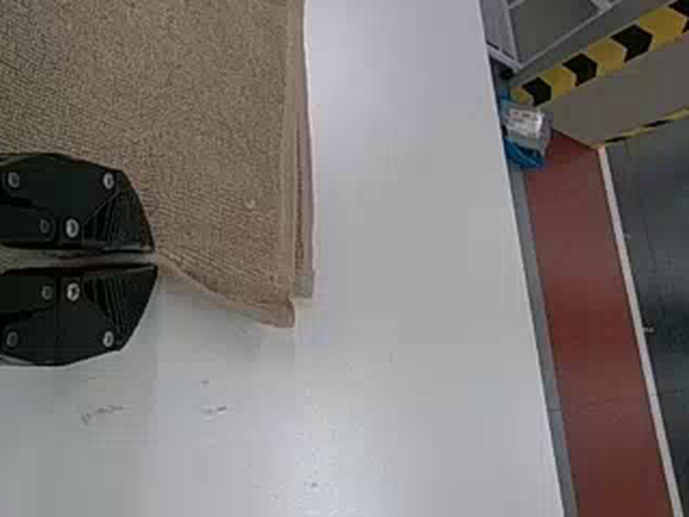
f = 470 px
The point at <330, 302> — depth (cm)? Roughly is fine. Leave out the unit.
26
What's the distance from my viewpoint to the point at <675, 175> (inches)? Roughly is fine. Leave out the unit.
142
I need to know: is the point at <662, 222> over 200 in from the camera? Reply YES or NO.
NO
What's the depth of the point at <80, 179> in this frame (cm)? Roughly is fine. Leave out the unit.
15
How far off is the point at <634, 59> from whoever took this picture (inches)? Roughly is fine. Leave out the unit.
75
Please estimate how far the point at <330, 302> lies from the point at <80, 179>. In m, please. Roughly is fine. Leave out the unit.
0.15
